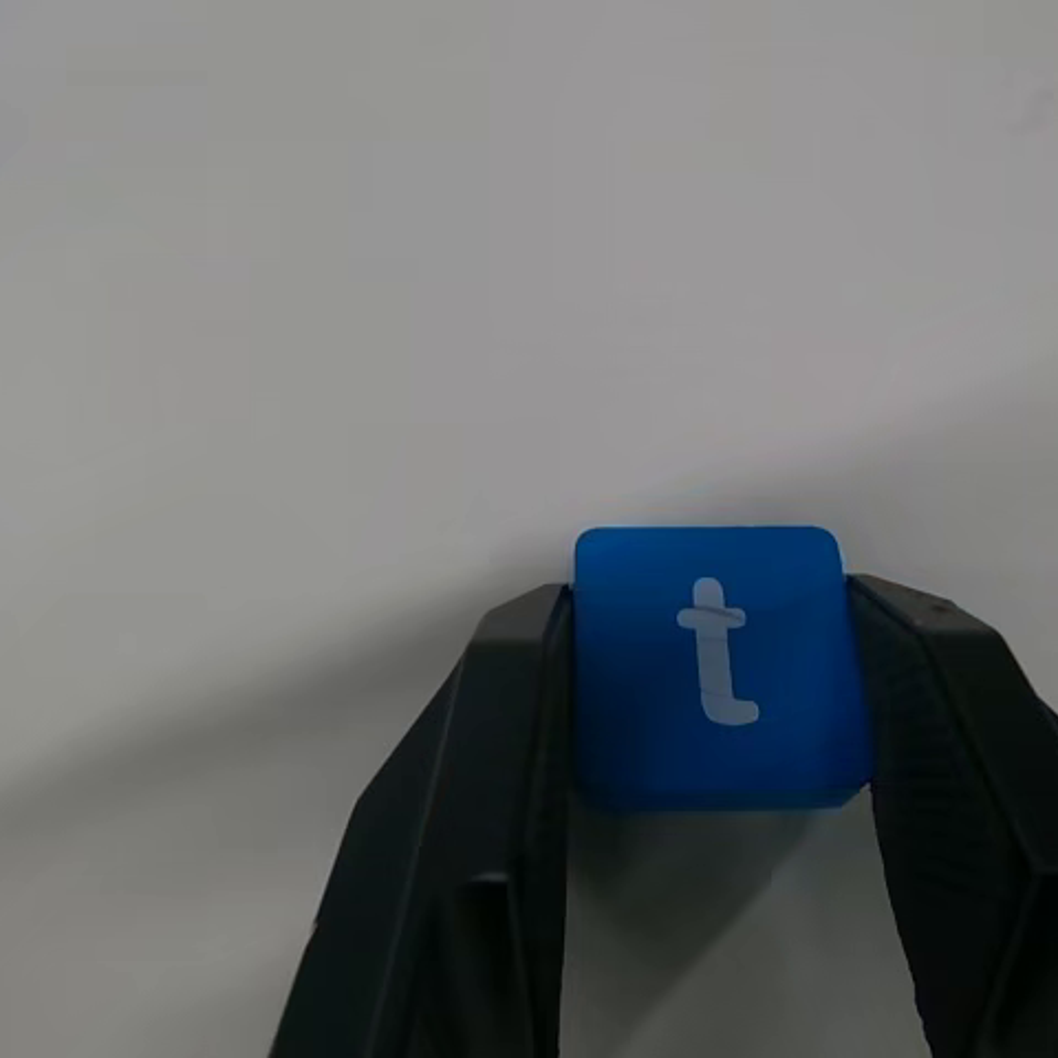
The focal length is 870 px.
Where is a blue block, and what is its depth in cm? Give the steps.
Pixel: (710, 662)
Opposite edges: (718, 529), (724, 807)
Size in pixels = √((724 - 718)² + (807 - 529)²) = 278 px
Actual size ≈ 3.0 cm
Depth = focal length × actual size / size in pixels = 870 × 3.0 / 278 = 9.4 cm
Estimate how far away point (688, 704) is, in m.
0.089
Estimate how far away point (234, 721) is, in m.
0.101
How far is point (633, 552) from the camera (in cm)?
9.7
